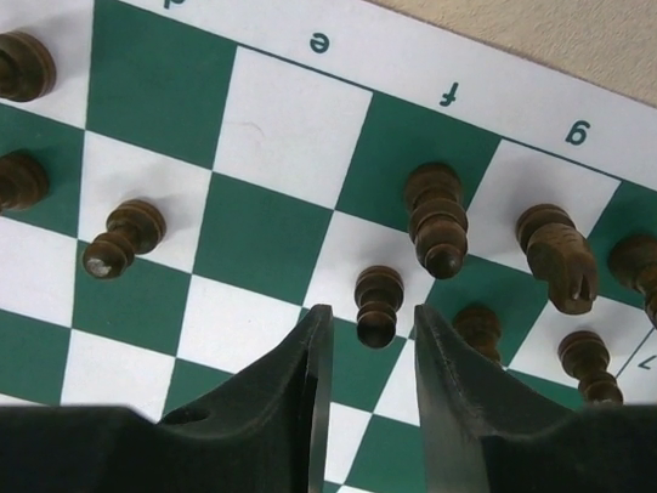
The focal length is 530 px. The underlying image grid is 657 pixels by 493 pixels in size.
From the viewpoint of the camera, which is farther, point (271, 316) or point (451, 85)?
point (271, 316)

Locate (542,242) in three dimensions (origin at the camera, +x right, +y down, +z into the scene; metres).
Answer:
(0.055, -0.001, 0.131)

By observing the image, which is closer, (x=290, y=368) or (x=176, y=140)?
(x=290, y=368)

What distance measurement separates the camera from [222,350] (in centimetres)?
18.8

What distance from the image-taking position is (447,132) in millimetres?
143

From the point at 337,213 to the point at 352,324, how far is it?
41 millimetres

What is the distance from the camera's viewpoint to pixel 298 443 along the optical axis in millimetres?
87

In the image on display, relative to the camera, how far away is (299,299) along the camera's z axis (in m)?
0.17

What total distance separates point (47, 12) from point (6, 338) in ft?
0.38

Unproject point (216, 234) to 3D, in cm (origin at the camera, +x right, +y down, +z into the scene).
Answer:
(-3.4, -0.3, 16.7)

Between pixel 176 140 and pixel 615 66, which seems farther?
pixel 176 140

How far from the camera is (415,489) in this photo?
210mm

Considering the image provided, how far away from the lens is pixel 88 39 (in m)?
0.14

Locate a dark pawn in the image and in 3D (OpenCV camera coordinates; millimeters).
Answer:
(379, 305), at (15, 17, 151)

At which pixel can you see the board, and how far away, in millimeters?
(267,132), 150 millimeters

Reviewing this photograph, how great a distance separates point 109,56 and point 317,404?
106 millimetres

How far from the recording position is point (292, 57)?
14.0cm

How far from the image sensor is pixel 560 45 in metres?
0.13

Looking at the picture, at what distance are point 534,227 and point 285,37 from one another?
8.5cm
